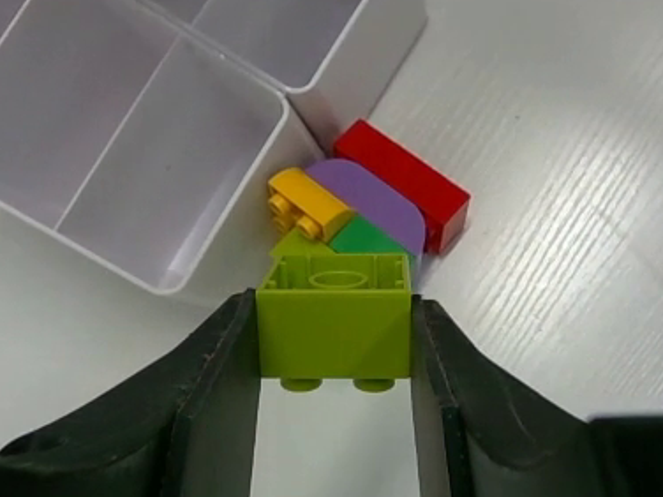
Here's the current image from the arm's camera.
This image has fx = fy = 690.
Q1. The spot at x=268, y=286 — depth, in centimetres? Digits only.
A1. 14.8

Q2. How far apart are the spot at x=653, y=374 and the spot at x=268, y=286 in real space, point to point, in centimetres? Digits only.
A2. 20.7

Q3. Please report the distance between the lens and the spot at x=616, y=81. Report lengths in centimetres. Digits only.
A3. 31.6

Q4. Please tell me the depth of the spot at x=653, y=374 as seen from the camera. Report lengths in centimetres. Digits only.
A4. 28.4

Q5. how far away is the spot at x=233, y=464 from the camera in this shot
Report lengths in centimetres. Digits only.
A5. 11.4

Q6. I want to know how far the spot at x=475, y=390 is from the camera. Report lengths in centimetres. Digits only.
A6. 9.2

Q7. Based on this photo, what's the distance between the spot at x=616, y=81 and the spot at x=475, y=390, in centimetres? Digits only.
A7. 27.0

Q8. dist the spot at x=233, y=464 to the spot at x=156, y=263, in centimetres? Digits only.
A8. 23.2

